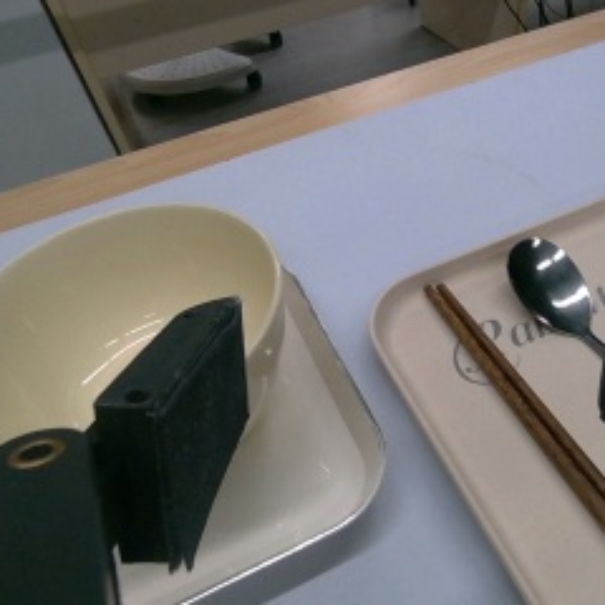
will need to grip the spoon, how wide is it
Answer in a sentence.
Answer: The breadth of the spoon is about 3 cm.
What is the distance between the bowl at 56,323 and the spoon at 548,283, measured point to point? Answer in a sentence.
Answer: The Euclidean distance from the bowl at 56,323 to the spoon at 548,283 measures 22 cm.
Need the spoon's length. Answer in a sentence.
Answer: The maximum extent of the spoon is roughly 6 cm.
